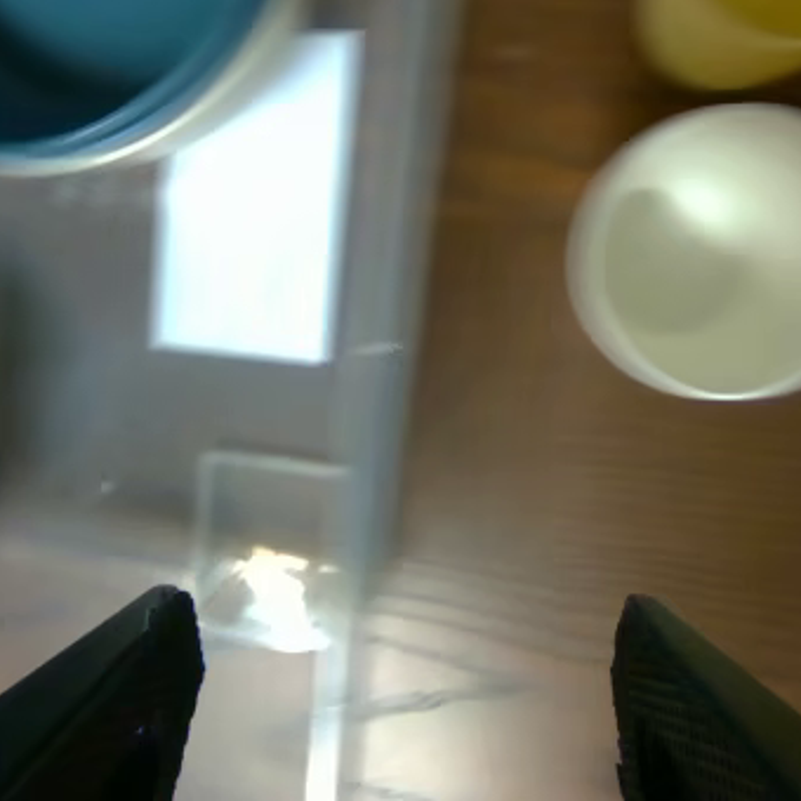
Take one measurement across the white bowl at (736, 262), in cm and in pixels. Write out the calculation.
Physical span ≈ 7.7 cm
Opposite edges: (735, 107), (735, 399)
Span in pixels = 399 − 107 = 292 px
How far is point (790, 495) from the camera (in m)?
0.279
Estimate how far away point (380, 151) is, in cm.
28.5
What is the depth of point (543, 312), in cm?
28.6
